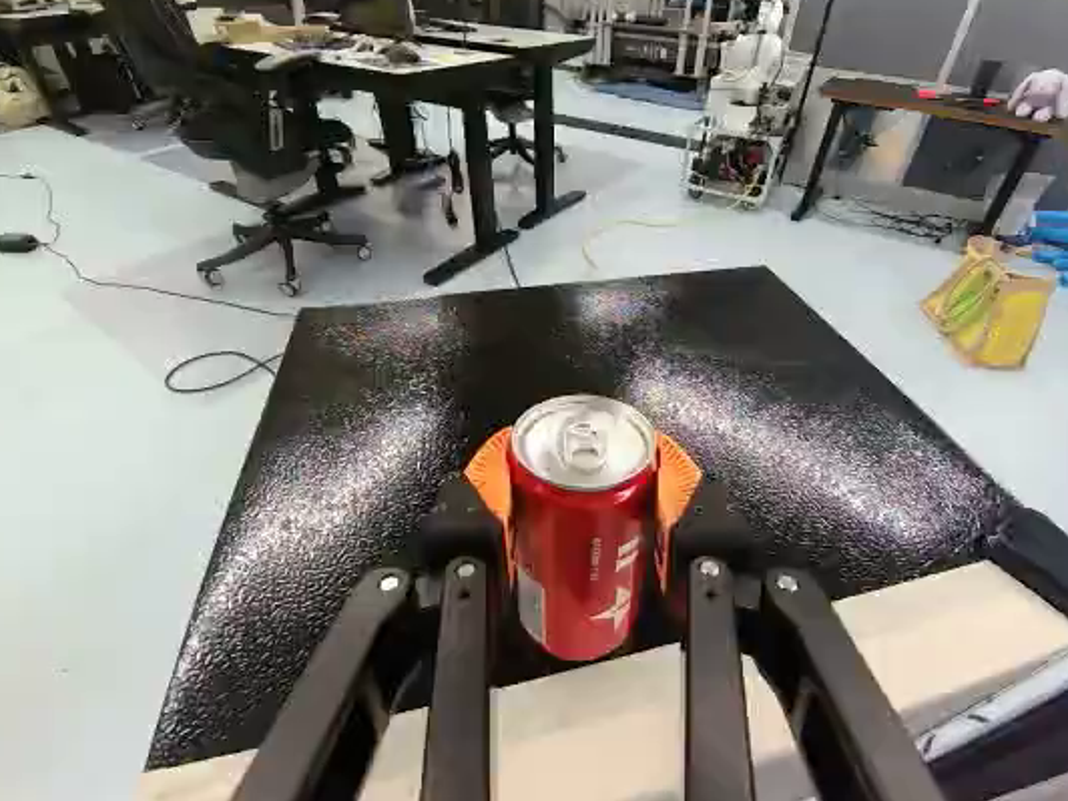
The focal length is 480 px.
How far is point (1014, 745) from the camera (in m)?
0.279
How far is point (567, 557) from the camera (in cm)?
17.3
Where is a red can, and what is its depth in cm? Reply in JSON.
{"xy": [581, 450], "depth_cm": 17.1}
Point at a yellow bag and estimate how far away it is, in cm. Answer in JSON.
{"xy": [988, 306], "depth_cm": 168.9}
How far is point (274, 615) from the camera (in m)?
0.227
